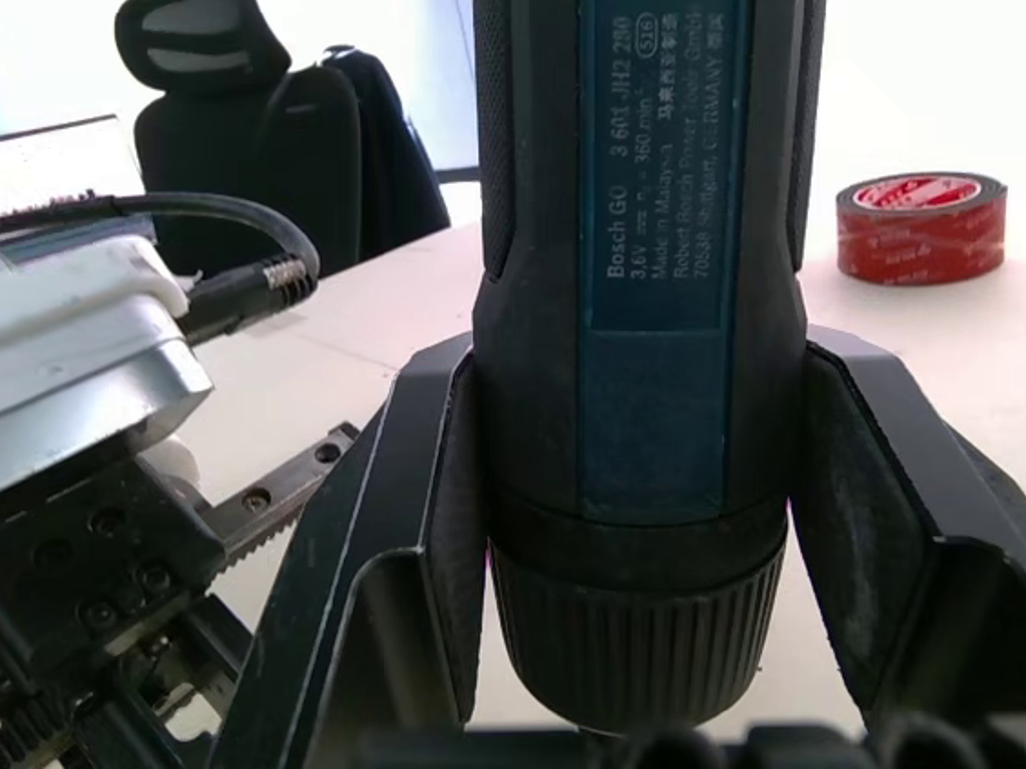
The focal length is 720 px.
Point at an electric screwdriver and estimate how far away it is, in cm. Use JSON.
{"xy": [650, 24], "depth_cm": 6.2}
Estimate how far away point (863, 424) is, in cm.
6.6
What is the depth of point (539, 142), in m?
0.067
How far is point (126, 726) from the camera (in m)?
0.122
